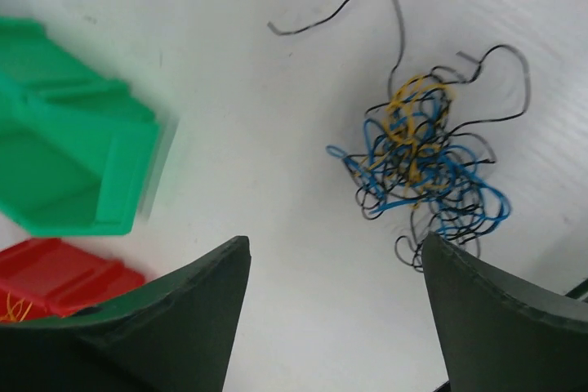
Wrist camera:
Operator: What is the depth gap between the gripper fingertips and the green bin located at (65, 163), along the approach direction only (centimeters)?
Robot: 15.4
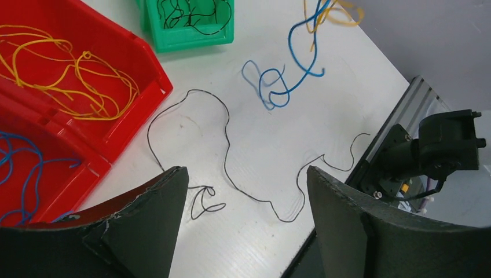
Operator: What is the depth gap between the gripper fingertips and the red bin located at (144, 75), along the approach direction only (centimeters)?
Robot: 17.5
